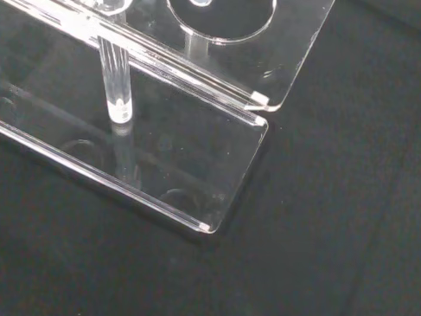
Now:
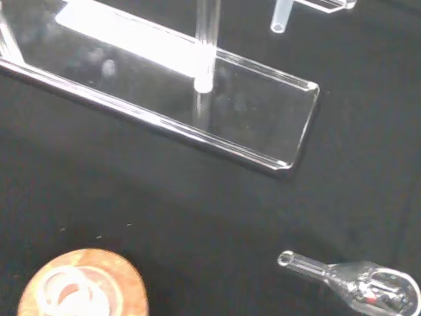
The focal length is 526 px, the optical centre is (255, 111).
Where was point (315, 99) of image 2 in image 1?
[261, 139]
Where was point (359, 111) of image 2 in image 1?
[313, 156]
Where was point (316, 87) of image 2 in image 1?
[265, 123]
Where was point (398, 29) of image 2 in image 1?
[379, 47]
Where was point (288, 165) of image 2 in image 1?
[211, 230]
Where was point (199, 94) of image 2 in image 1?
[115, 125]
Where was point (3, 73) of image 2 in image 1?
out of view
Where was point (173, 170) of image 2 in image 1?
[66, 227]
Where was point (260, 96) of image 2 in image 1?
[193, 130]
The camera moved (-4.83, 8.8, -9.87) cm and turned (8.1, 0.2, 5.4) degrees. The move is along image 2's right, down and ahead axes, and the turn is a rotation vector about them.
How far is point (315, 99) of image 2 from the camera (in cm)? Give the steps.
Match in image 1: (261, 139)
Lens distortion: small
Corrected for the turn = (261, 139) rotated by (-8.1, -0.2, -5.4) degrees = (265, 214)
Parallax in y = 214 - 99 = 115 px
Pixels from centre = 214 - 111 = 103 px
Depth = (focal length · move down - pixels from centre · move ahead) / parallax = (526 · 8.8 - 103 · (-9.87)) / 115 = (4628.8 - (-1016.61)) / 115 = 5645.41 / 115 = 49.1 cm
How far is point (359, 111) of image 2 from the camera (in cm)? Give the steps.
Match in image 1: (313, 156)
Lens distortion: small
Corrected for the turn = (313, 156) rotated by (-8.1, -0.2, -5.4) degrees = (320, 226)
Parallax in y = 226 - 111 = 115 px
Pixels from centre = 226 - 111 = 115 px
Depth = (focal length · move down - pixels from centre · move ahead) / parallax = (526 · 8.8 - 115 · (-9.87)) / 115 = (4628.8 - (-1135.05)) / 115 = 5763.85 / 115 = 50.1 cm
